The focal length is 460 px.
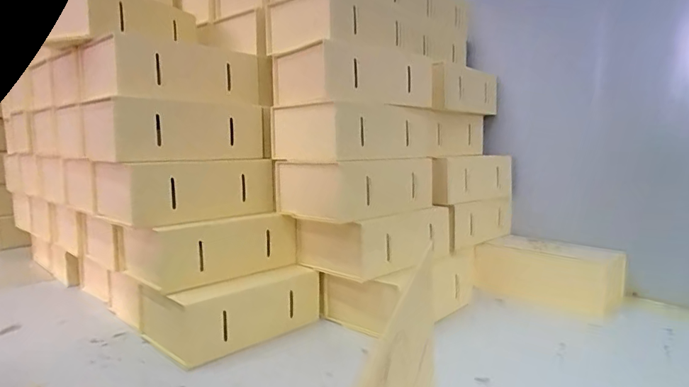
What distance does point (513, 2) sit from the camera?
0.518 m

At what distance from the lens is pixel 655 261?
1.008 m

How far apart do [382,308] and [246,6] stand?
16.53 inches

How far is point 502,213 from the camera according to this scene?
26.95 inches

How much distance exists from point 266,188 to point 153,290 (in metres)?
0.159

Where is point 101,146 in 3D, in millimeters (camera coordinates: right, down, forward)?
(-227, -44, 427)

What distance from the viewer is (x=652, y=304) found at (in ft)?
1.914

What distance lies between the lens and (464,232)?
24.14 inches

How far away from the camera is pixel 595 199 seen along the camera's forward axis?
1.000 meters

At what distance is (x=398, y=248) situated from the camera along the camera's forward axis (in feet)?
1.587

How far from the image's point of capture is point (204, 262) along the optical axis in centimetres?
45.1

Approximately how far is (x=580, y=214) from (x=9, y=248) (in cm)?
116.9

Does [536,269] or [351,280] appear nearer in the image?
[351,280]

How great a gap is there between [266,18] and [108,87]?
200mm

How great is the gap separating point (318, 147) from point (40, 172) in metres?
0.406

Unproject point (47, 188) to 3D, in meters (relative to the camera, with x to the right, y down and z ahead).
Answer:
(-0.388, -0.006, 0.598)

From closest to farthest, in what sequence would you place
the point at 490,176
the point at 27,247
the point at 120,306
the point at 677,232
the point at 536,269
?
the point at 120,306 → the point at 536,269 → the point at 490,176 → the point at 27,247 → the point at 677,232

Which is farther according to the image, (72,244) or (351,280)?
(72,244)

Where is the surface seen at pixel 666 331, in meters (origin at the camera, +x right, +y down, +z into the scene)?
(0.348, 0.149, 0.495)

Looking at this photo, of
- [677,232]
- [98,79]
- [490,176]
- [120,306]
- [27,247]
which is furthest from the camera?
[677,232]

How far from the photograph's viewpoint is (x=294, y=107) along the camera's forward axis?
0.494 meters

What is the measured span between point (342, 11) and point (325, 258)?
0.272 metres

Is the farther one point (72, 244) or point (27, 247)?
point (27, 247)
